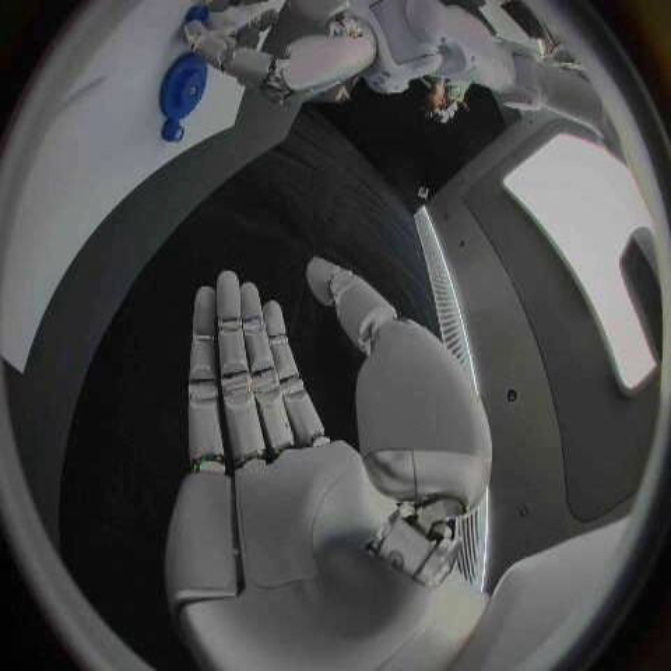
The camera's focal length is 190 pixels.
Seen from the camera, the point at (x=460, y=231) lies at a depth of 1.98 metres.
Seen from the camera, the point at (x=457, y=203) lies at a depth of 2.10 metres.
Seen from the camera, the point at (x=467, y=232) lies at a depth of 1.87 metres.
Seen from the camera, the point at (x=464, y=210) lies at a depth of 1.96 metres.
Seen from the camera, the point at (x=492, y=277) lies at a depth of 1.46 metres.
Seen from the camera, the point at (x=477, y=231) lies at a depth of 1.73 metres.
